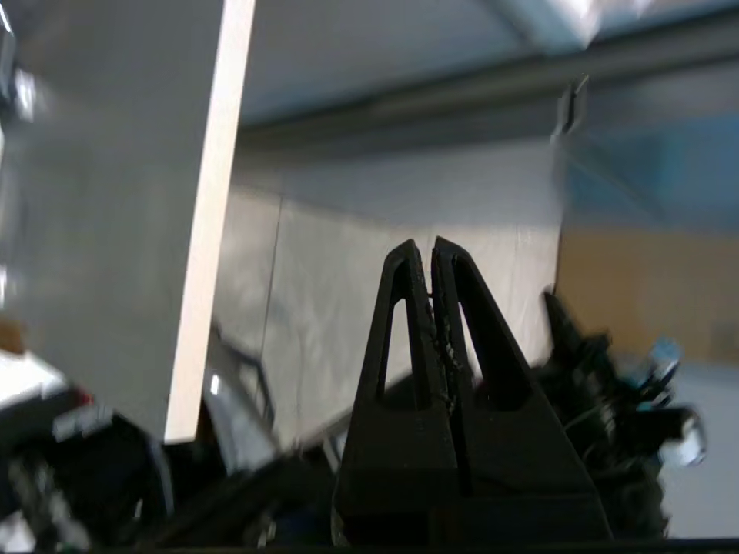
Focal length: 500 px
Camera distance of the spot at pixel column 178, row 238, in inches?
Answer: Around 10.6in.
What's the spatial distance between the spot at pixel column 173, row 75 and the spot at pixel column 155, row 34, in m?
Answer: Around 0.043m.
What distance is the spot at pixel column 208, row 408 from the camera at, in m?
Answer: Around 0.854m.
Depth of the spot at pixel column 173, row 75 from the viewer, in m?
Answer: Around 0.293m.
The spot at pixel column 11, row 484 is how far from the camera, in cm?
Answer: Around 67.2cm.
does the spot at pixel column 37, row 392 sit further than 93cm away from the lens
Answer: No.
